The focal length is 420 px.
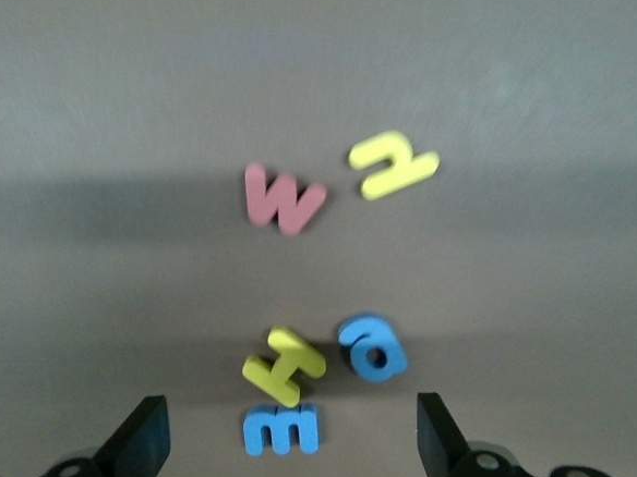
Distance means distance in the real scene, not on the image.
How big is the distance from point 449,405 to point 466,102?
0.15 meters

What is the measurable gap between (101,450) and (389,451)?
14.9 centimetres

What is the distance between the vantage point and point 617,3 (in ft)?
0.57

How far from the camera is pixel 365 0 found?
17.6 centimetres

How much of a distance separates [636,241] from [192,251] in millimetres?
206

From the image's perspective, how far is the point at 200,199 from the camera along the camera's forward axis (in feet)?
0.63

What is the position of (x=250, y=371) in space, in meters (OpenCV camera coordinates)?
(-0.033, 0.064, 0.200)

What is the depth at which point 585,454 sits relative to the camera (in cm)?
21.4

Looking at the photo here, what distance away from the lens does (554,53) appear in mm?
179

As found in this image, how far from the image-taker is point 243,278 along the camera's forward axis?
0.652 ft

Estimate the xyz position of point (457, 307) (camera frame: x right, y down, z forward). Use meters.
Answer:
(0.066, 0.033, 0.200)

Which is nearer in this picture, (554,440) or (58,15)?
(58,15)

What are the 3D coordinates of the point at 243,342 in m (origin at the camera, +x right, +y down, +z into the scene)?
(-0.036, 0.051, 0.205)

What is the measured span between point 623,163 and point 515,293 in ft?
0.24

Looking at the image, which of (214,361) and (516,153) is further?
(214,361)

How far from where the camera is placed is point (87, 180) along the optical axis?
0.628 ft

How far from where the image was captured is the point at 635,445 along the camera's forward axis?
212 millimetres

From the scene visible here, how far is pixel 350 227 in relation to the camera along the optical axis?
194 millimetres

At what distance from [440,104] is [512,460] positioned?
7.23 inches

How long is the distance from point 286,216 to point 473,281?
0.306 ft
